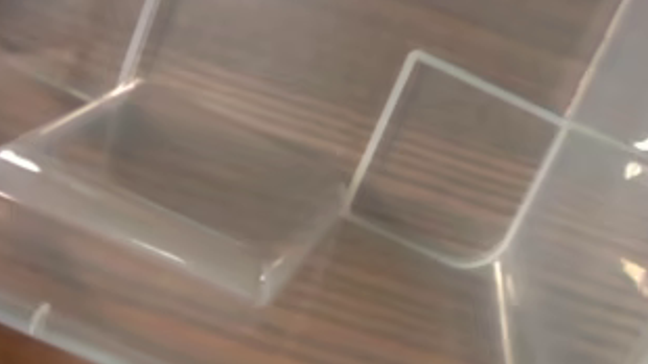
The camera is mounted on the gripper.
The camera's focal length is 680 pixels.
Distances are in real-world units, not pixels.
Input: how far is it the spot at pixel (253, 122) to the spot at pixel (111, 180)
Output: About 2.7 inches.
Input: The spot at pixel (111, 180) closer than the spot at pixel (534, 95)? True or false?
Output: False
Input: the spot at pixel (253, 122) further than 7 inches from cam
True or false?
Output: True
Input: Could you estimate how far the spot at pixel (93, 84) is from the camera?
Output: Roughly 11.8 inches from the viewpoint.
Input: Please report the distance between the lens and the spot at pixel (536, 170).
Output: I'd estimate 10.8 inches.
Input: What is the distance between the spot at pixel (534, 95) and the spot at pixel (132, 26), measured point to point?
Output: I get 6.5 inches.
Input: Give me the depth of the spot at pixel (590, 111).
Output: Its depth is about 10.4 inches.
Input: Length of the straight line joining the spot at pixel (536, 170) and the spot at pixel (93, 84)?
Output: Roughly 7.4 inches.
